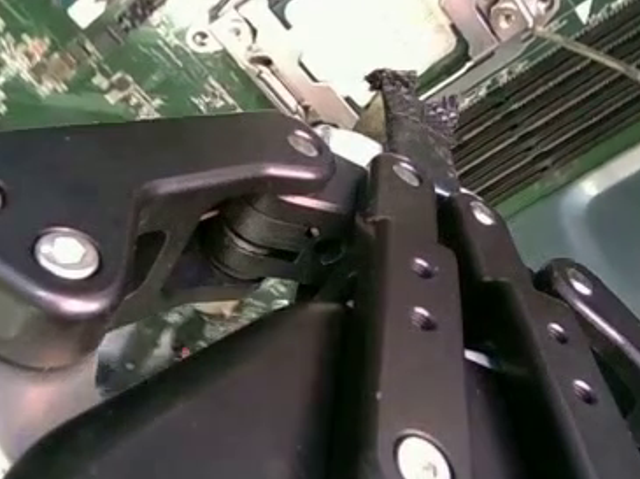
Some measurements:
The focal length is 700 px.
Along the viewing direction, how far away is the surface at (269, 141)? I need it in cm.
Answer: 10.8 cm.
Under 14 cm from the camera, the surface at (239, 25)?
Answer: nope
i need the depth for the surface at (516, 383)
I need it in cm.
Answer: 8.8 cm, roughly.
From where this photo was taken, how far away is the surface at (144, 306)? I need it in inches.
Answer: I'd estimate 3.9 in.
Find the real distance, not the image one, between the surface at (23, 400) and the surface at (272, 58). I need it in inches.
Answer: ~6.5 in
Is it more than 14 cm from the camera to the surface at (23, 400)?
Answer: nope
